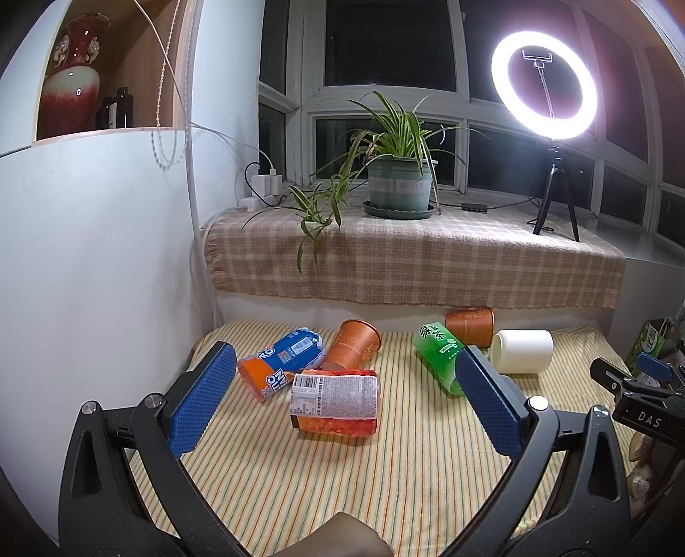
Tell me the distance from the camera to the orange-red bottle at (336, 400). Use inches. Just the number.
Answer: 10.3
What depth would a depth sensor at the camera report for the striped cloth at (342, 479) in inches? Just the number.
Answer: 9.0
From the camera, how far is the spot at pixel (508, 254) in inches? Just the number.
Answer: 15.6
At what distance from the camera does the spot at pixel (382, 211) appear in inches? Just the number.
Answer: 19.6
